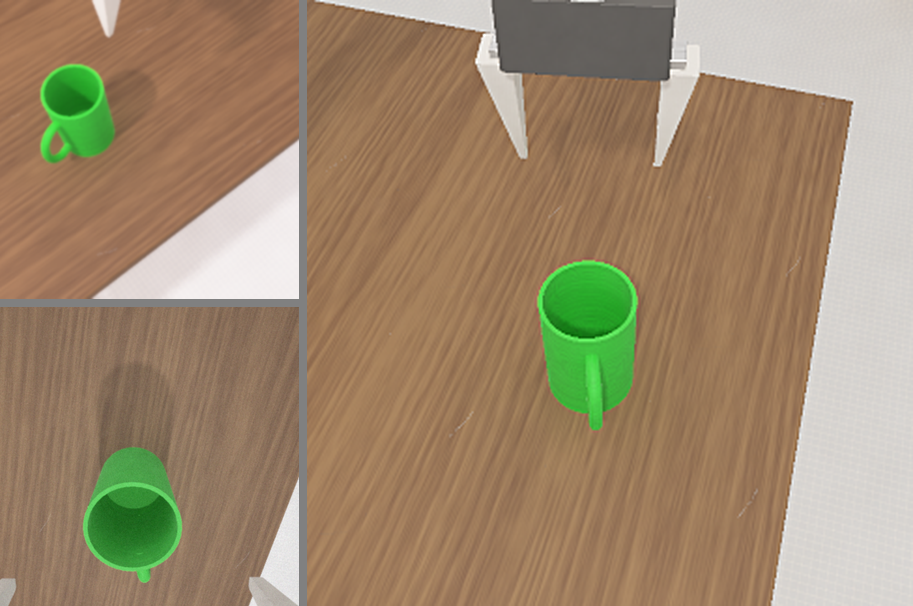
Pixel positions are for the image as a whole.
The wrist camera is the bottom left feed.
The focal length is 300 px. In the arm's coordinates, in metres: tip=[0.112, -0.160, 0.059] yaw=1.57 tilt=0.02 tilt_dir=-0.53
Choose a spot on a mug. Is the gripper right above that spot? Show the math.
Mug: pixel (132, 514)
Going straight down, the gripper lands at: (134, 482)
Offset right in the picture ≈ -0.001 m
Offset up in the picture ≈ -0.066 m
Picture right, in the arm's axes = (cos(yaw), sin(yaw)) = (cos(1.57), sin(1.57)) = (0.001, 1.000)
Picture up, in the arm's axes = (-sin(yaw), cos(yaw)) = (-1.000, 0.001)
Move = offset right × picture right + offset up × picture up = -0.001 × (0.001, 1.000) + (-0.066) × (-1.000, 0.001) = (0.066, -0.001) m
Target = tip + move = (0.112, -0.160) + (0.066, -0.001) = (0.178, -0.161) m
Length of the move = √(0.066² + (-0.001)²) = 0.066 m
Lined up (within 0.02 m)? 0.066 ≥ 0.02, so no
